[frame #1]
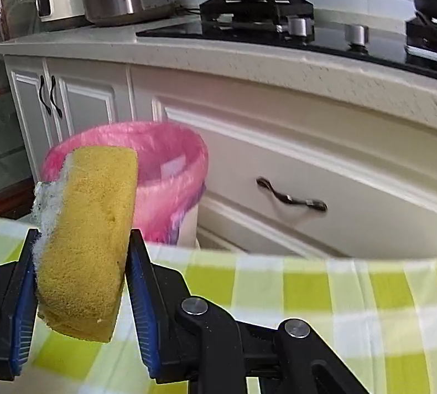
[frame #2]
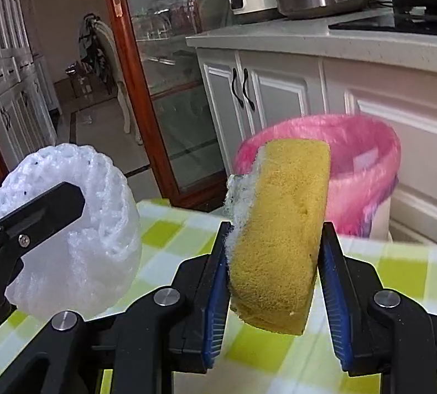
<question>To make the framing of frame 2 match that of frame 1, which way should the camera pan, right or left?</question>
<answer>right</answer>
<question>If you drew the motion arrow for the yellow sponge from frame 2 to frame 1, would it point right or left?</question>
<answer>left</answer>
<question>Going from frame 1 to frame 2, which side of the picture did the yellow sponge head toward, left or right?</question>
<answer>right</answer>
